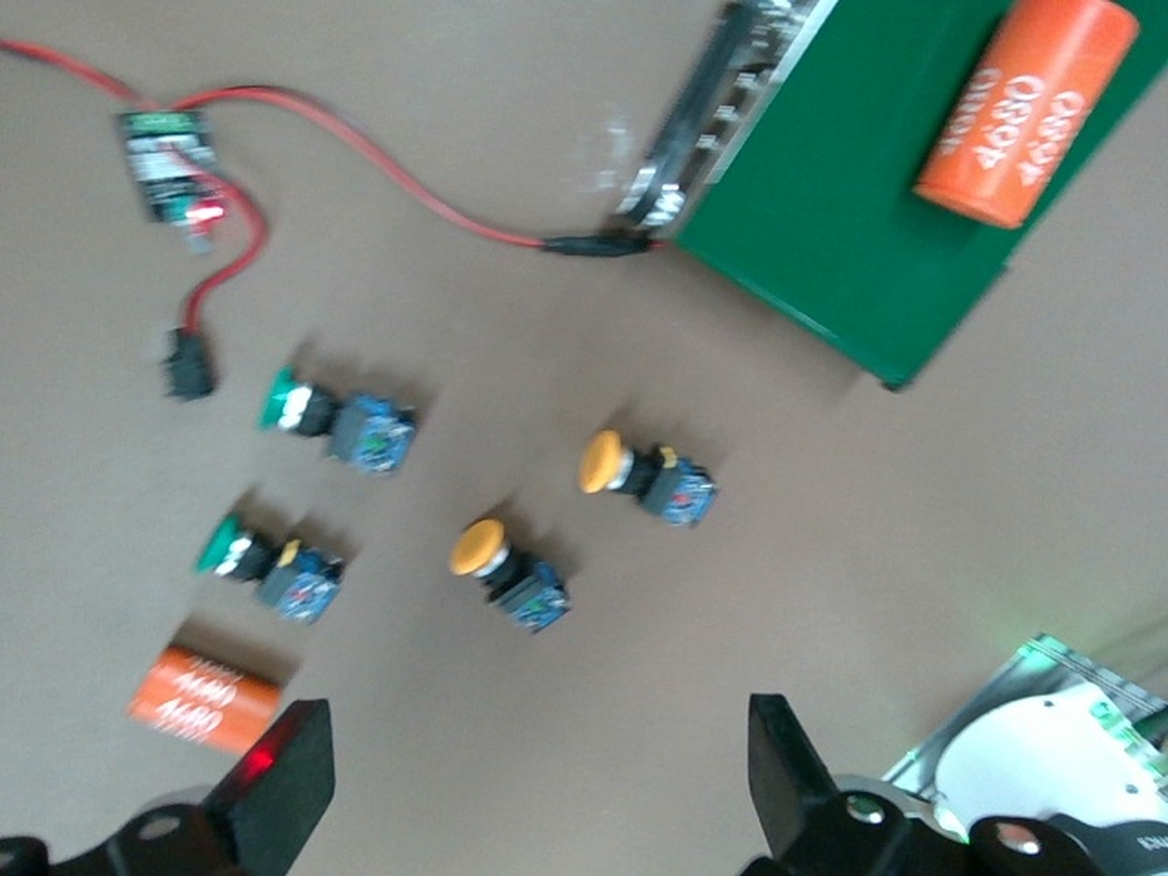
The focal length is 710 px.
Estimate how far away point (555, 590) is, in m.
0.456
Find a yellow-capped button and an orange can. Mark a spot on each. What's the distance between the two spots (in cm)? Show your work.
Yellow-capped button: pixel (480, 539), depth ≈ 44.0 cm
Orange can: pixel (1044, 72), depth ≈ 28.2 cm
Gap in the image plane ≈ 32.6 cm
Depth gap = 44.0 - 28.2 = 15.8 cm
Total distance = √(gap in the image plane² + depth gap²) = √(32.6² + 15.8²) = 36.2 cm
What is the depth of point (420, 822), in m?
0.574
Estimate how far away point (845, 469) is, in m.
0.472
